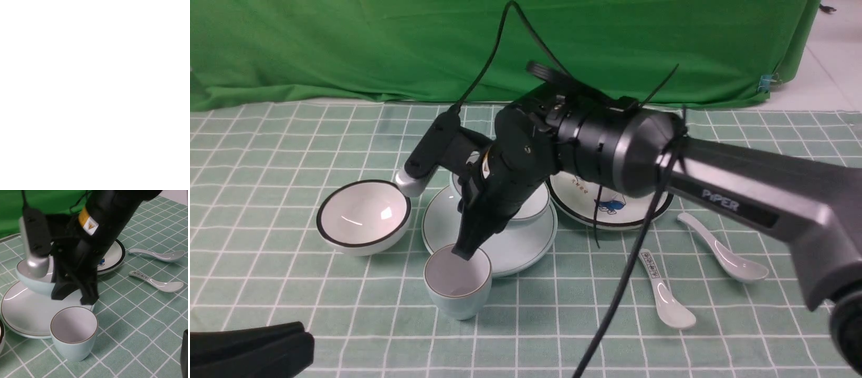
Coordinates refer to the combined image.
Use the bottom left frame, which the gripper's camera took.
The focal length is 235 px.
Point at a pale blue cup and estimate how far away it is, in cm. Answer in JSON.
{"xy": [73, 325], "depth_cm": 40.2}
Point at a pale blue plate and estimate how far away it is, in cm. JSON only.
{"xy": [20, 313], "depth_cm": 45.2}
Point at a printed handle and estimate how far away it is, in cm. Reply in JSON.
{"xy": [157, 283], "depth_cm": 54.2}
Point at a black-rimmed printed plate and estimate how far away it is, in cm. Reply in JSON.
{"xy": [112, 258], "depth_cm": 60.2}
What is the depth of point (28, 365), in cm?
38.4
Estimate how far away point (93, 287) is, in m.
0.331
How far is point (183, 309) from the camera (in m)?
0.495
